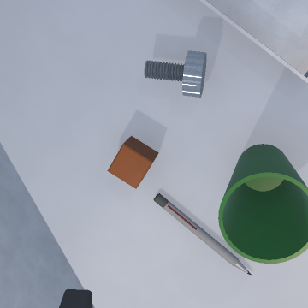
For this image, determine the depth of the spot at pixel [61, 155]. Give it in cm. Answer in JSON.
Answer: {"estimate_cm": 44.3}
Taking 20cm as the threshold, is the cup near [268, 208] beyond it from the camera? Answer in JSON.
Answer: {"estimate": true}
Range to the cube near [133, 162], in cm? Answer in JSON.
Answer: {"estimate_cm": 39.4}
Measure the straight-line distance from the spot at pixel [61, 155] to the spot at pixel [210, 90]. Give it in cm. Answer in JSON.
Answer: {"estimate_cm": 16.5}
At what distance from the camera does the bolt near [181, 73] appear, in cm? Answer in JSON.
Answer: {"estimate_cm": 36.9}
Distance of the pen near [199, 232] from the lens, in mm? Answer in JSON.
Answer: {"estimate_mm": 426}
